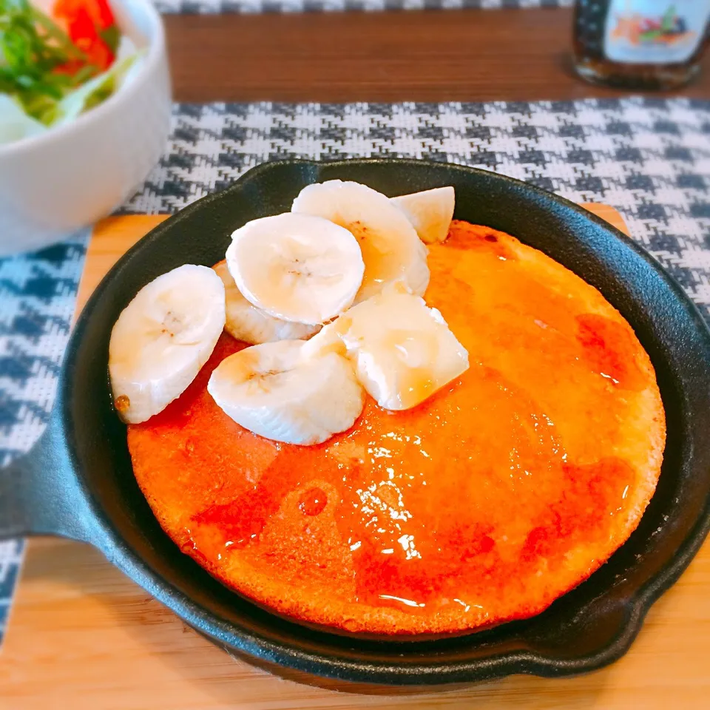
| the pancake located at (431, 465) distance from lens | 239 mm |
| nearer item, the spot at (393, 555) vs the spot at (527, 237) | the spot at (393, 555) |
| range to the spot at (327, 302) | 255 mm |
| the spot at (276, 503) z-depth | 239 mm |
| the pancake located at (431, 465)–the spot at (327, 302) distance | 50 mm |
